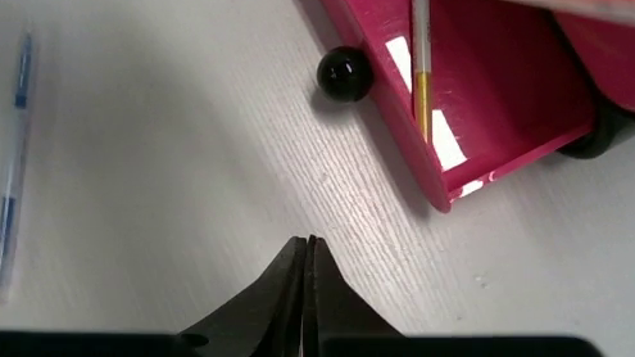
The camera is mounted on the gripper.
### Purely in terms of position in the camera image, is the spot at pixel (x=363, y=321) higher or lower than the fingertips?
lower

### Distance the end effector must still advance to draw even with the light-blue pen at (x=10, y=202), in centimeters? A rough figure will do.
8 centimeters

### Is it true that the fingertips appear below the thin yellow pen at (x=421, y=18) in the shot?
yes

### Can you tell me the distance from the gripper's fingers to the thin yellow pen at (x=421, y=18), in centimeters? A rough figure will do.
19 centimeters

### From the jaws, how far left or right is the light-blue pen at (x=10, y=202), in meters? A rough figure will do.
left by 0.16 meters

